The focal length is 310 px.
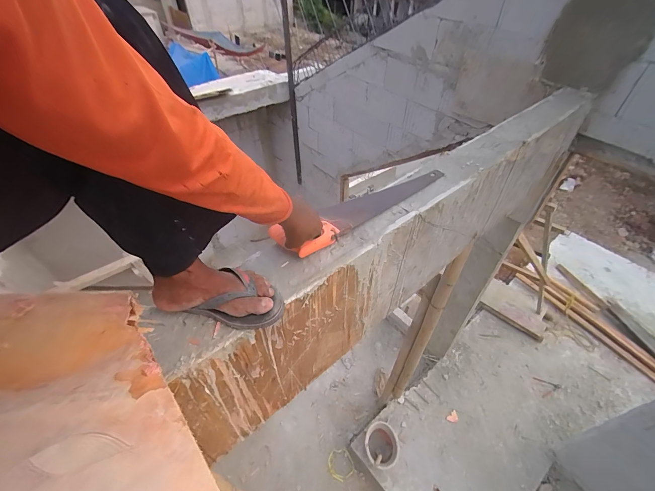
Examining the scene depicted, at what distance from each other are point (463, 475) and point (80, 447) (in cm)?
265.0

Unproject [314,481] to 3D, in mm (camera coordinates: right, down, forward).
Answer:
(-99, 1758, 2318)

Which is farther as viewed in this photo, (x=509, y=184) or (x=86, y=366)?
(x=509, y=184)

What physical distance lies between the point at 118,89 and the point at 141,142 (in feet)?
0.14

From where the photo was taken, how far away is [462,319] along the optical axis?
92.52 inches

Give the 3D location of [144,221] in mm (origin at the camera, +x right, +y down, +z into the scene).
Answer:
(-246, -33, 419)

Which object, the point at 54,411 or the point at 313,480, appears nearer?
the point at 54,411

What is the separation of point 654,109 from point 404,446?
8.025ft

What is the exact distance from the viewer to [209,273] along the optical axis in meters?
0.53

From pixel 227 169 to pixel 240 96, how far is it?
7.761 feet

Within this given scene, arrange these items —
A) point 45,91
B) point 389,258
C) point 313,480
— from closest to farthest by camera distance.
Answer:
point 45,91, point 389,258, point 313,480

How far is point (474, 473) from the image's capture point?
220.6 cm

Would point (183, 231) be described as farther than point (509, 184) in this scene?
No

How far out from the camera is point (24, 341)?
1.367ft

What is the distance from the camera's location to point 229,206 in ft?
1.37

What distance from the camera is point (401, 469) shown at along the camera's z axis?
2252mm

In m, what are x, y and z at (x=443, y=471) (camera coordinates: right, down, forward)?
(0.838, 1.627, 2.237)

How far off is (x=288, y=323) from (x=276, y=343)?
5.2 cm

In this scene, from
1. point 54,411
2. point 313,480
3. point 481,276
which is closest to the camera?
point 54,411

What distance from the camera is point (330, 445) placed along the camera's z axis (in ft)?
8.10

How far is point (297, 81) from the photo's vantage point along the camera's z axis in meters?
2.56

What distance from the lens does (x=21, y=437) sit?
34.7cm

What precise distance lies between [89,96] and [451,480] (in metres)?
2.84
